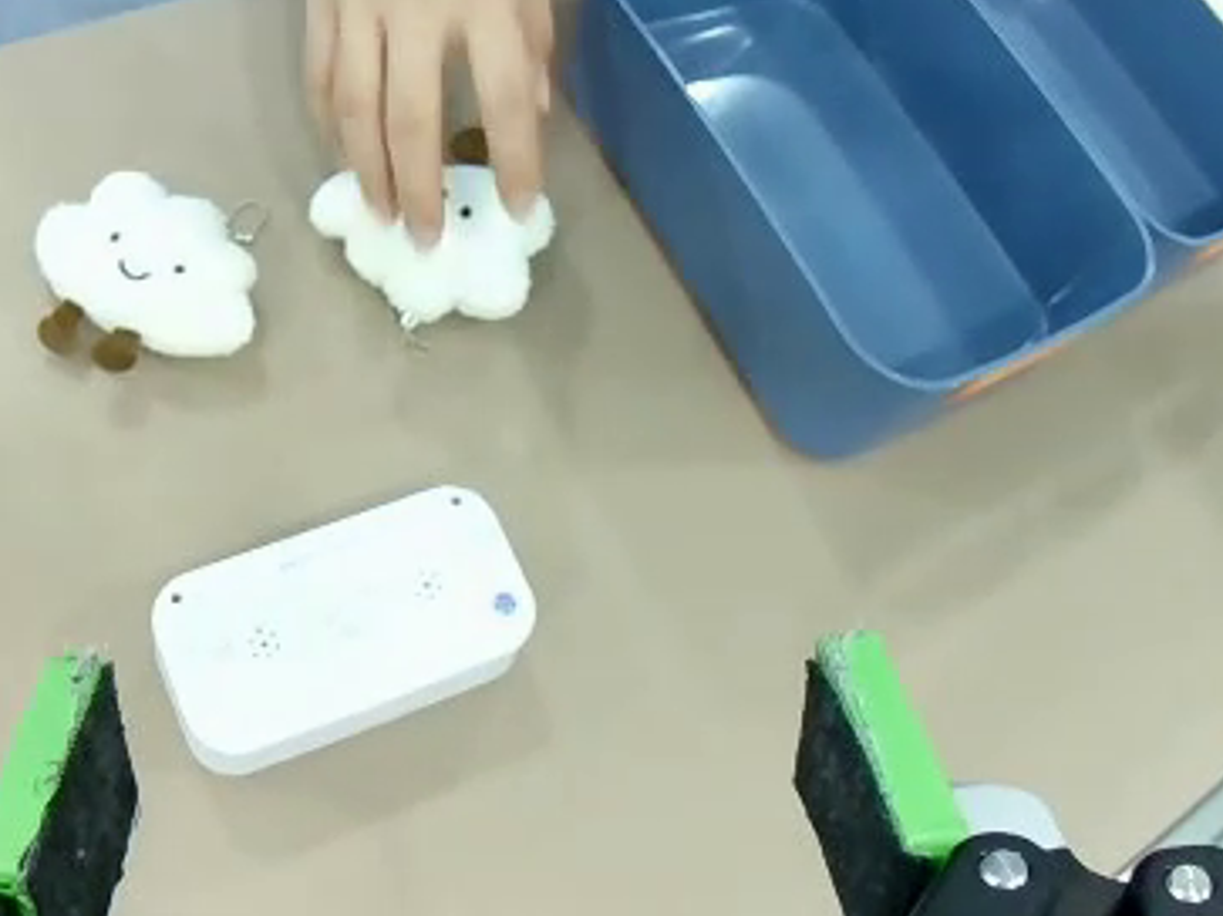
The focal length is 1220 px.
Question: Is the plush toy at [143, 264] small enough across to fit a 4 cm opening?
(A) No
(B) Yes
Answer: A

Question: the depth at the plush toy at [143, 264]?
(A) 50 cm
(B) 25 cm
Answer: A

